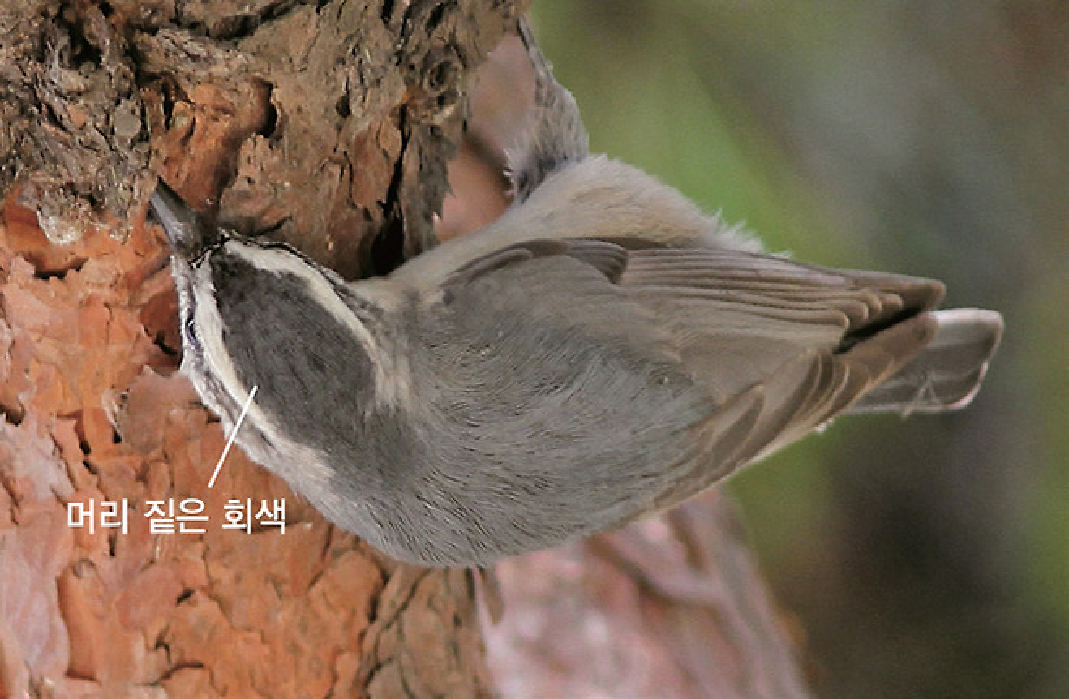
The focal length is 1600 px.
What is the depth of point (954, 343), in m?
0.24
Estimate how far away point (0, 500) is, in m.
0.19
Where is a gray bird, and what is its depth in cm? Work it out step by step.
Pixel: (547, 354)
Opposite edges: (190, 373), (1001, 328)
Apparent size = sqrt((1001 - 190)**2 + (373 - 328)**2) = 812 px
True size ~ 10.0 cm
Depth = focal length * true size / apparent size = 1600 * 10.0 / 812 = 19.7 cm
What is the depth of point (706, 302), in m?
0.21
